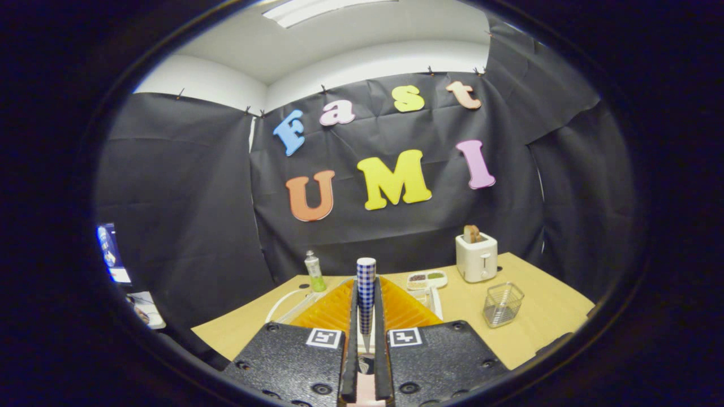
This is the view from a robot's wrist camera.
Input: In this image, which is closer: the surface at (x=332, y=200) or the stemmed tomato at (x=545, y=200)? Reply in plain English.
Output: I don't see a stemmed tomato.
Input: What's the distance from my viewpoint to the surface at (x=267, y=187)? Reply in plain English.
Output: Relative to the camera, the surface at (x=267, y=187) sits at a depth of 41.2 inches.
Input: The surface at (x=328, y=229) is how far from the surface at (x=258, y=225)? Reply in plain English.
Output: The Euclidean distance from the surface at (x=258, y=225) to the surface at (x=328, y=229) measures 19.9 inches.
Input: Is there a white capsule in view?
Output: No
